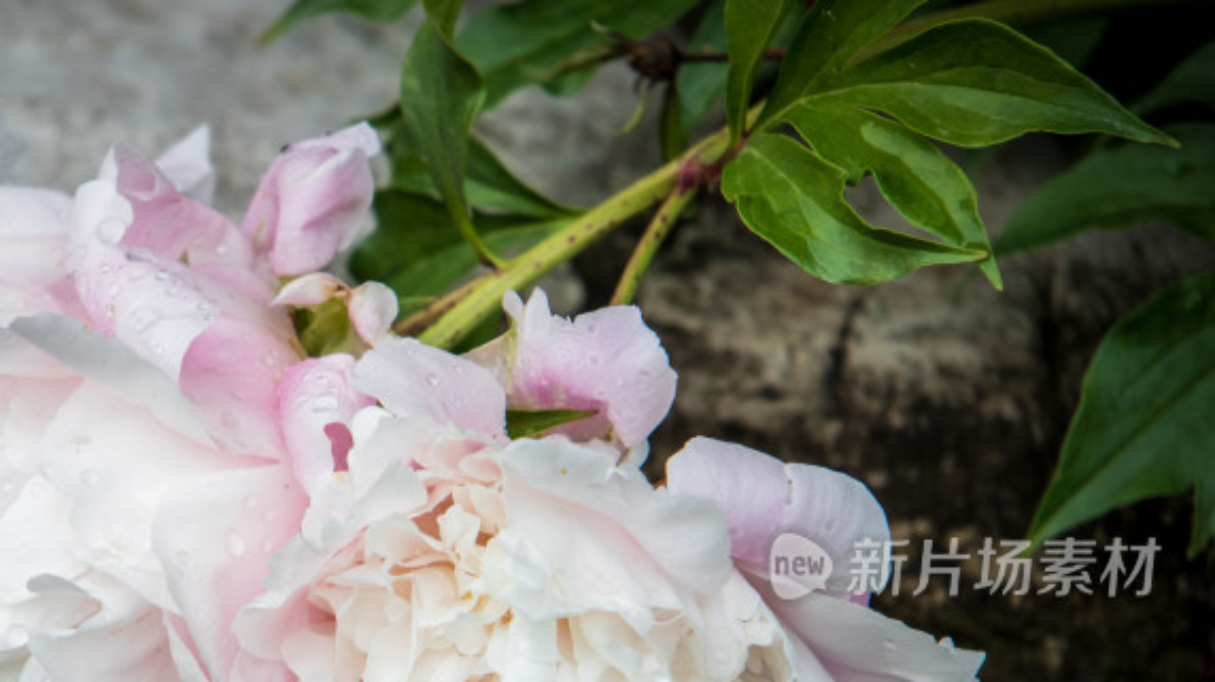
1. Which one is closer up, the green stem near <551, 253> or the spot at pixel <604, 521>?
the spot at pixel <604, 521>
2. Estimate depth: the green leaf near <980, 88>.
39.1 centimeters
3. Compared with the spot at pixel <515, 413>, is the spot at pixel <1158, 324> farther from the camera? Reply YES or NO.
YES
